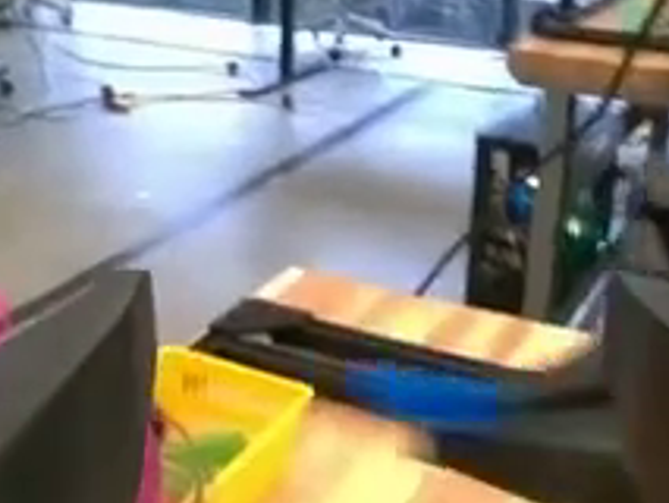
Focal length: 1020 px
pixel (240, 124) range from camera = 432 cm
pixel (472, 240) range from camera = 255 cm
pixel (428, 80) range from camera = 500 cm
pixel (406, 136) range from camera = 424 cm
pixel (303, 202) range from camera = 351 cm
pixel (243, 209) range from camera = 344 cm
